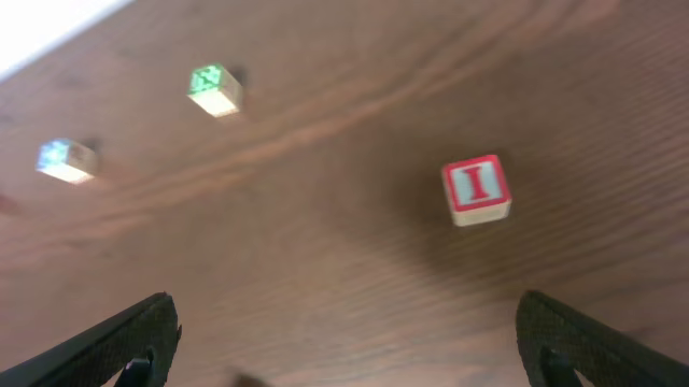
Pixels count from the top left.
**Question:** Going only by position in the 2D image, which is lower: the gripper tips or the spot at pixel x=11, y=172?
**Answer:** the gripper tips

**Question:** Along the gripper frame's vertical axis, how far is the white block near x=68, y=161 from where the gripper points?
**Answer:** 4.2 cm down

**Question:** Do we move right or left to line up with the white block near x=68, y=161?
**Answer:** left

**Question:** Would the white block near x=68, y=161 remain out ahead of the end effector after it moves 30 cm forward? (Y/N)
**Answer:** N

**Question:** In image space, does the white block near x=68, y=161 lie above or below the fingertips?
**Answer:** above

